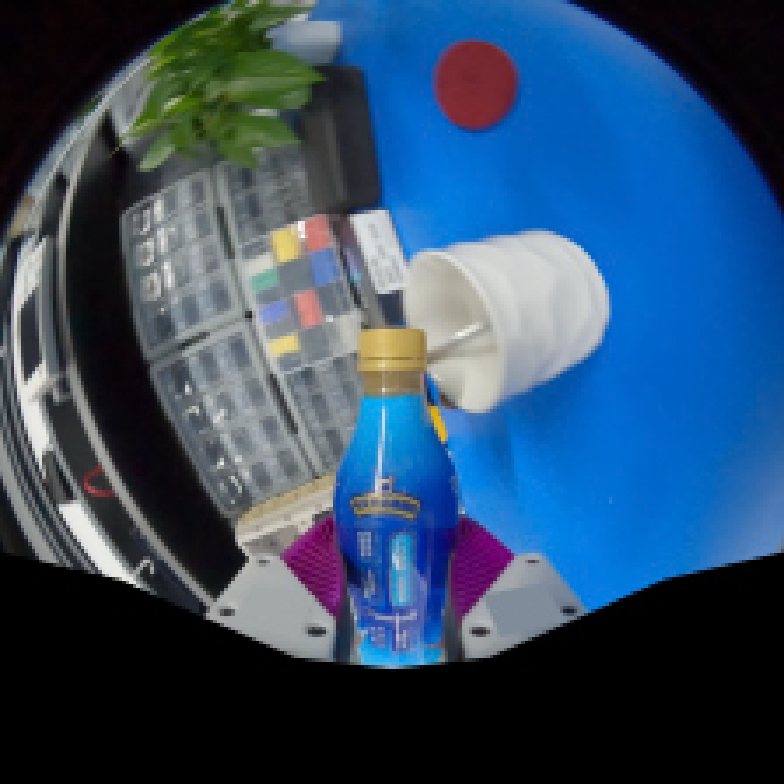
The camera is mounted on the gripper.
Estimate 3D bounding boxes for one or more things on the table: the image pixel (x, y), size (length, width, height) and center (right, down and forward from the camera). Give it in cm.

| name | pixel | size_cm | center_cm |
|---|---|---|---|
| white ribbed cup | [544, 302] | [8.0, 7.7, 9.4] | [6.9, -4.5, 15.5] |

